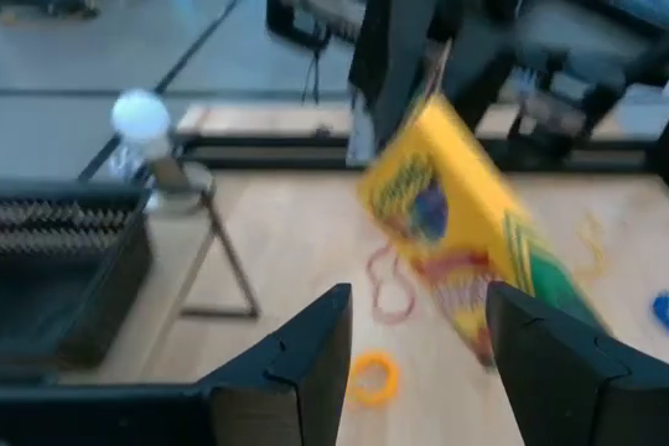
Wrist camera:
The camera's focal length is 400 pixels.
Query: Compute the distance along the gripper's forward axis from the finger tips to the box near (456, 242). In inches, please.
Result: 0.5 inches
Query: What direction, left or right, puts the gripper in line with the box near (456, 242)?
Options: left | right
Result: right
